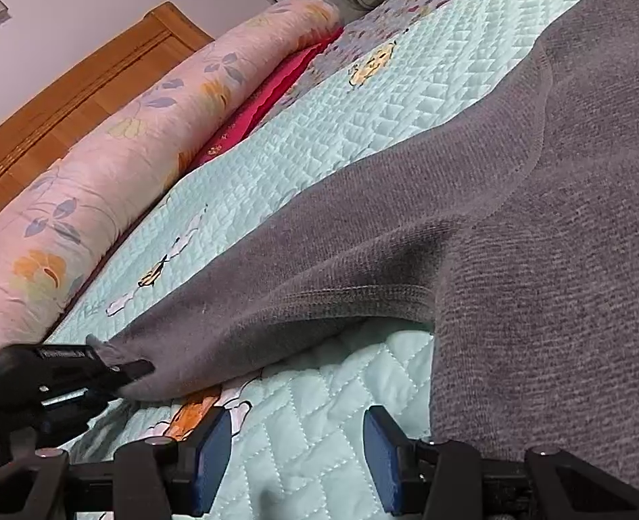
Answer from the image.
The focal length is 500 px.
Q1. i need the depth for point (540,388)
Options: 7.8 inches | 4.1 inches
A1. 4.1 inches

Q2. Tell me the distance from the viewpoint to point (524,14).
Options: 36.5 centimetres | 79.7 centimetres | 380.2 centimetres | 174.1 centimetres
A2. 36.5 centimetres

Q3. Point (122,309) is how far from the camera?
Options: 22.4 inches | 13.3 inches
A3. 22.4 inches

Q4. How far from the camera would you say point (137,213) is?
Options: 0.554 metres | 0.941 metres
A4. 0.941 metres

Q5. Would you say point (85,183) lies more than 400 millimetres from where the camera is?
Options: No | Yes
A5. Yes

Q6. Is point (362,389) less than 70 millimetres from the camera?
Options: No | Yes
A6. No

